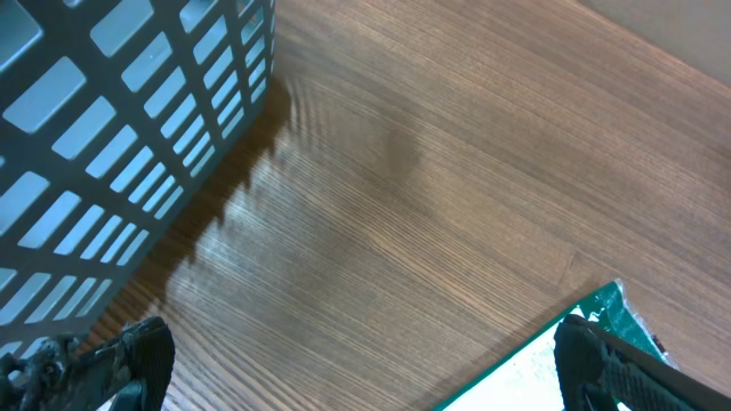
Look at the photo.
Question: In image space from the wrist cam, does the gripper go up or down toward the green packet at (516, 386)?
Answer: Down.

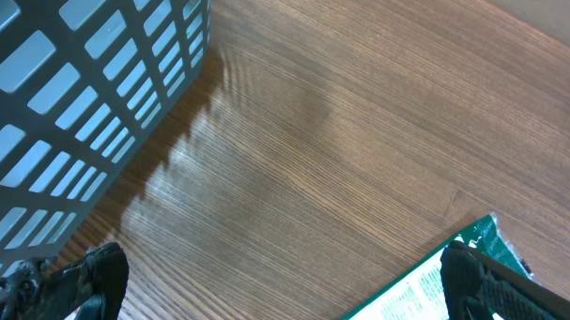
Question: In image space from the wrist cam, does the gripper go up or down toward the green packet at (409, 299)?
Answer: Down.

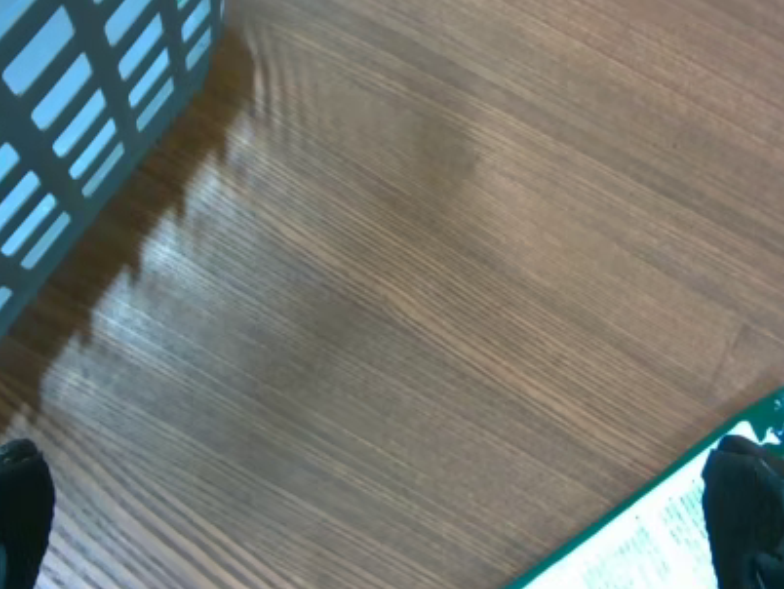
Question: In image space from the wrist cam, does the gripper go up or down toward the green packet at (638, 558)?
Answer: Down.

